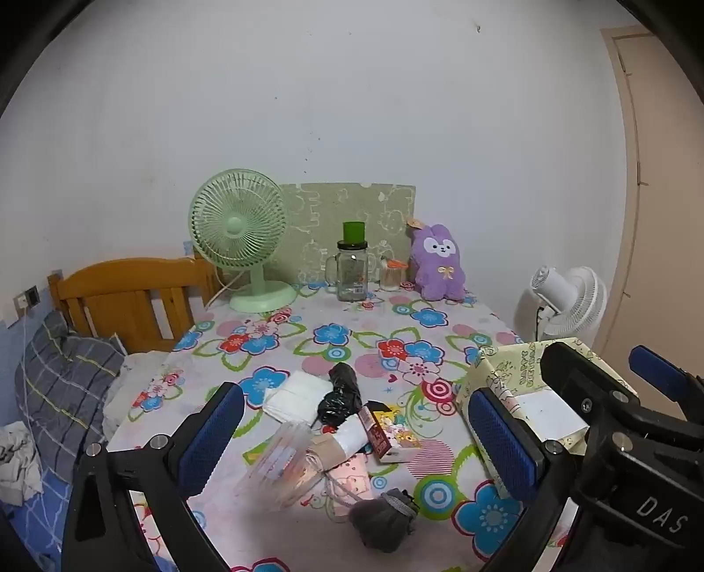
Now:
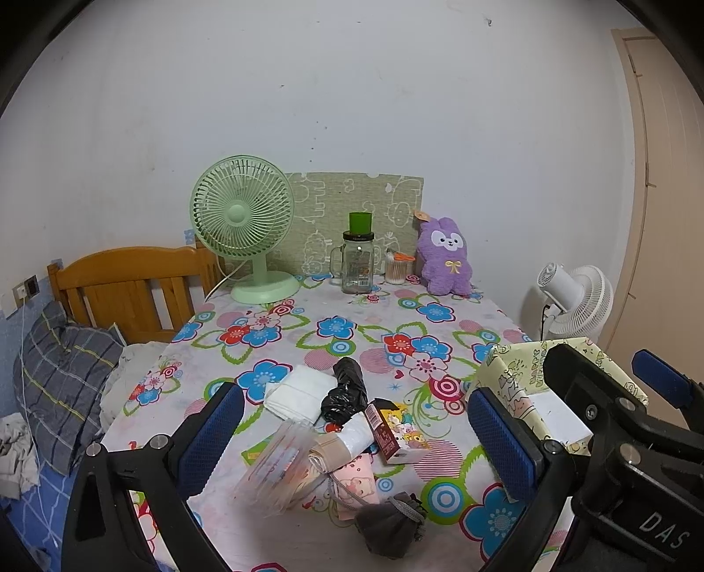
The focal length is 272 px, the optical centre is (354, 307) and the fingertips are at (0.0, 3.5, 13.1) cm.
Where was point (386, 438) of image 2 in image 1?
[379, 437]
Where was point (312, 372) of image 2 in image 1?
[309, 378]
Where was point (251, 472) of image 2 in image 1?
[252, 471]
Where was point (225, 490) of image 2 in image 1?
[227, 489]
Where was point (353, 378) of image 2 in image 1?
[348, 382]
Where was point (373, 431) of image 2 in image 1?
[367, 432]
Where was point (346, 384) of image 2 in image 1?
[341, 388]
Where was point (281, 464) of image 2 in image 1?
[279, 463]
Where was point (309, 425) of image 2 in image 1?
[305, 427]
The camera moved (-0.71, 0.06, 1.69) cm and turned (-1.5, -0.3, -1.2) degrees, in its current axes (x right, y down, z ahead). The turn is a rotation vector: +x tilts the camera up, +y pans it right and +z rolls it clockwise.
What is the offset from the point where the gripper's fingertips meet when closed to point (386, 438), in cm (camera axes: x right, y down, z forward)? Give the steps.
Match in image 1: (379, 437)
Lens distortion: small
Without the rotation = (379, 437) rotated by (1.5, 0.3, 1.2) degrees = (378, 429)
Parallax in y = 429 - 438 = -9 px, too small to triangulate
Depth by eye ≈ 24.1 cm
Right of the camera ≈ 3.1 cm
Down from the camera ≈ 12.6 cm
From the fingertips = (right, down, depth) - fingertips = (3.1, 12.6, 24.1) - (0.0, 3.5, 13.1) = (3.1, 9.1, 11.0) cm
Between the fingers? no
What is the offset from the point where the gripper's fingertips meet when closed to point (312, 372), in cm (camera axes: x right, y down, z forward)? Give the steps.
Match in image 1: (309, 378)
Lens distortion: small
Without the rotation = (309, 378) rotated by (1.5, 0.3, 1.2) degrees = (309, 369)
Parallax in x = 309 - 312 = -3 px, too small to triangulate
Depth by eye ≈ 34.8 cm
Right of the camera ≈ -5.6 cm
Down from the camera ≈ 8.6 cm
From the fingertips = (right, down, depth) - fingertips = (-5.6, 8.6, 34.8) - (0.0, 3.5, 13.1) = (-5.6, 5.1, 21.7) cm
Between the fingers? no
